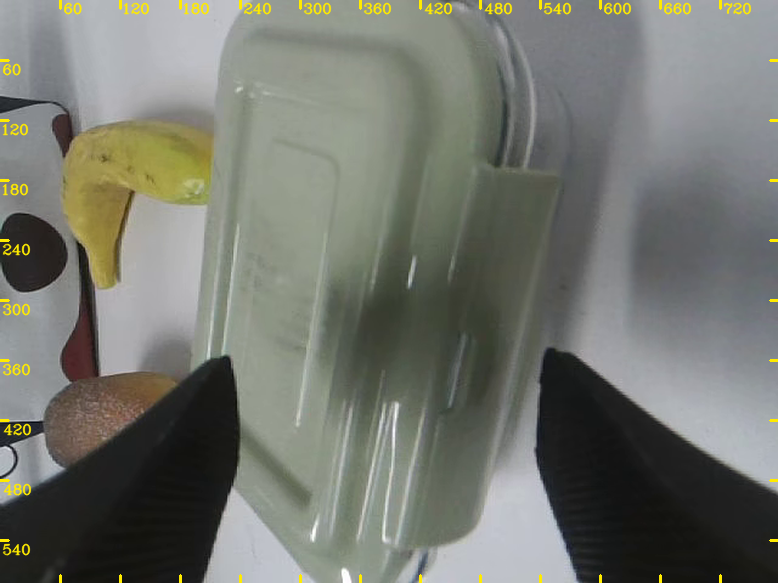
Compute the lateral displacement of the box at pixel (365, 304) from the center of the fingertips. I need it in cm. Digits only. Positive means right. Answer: -0.4
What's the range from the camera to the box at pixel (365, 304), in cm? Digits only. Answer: 12.1
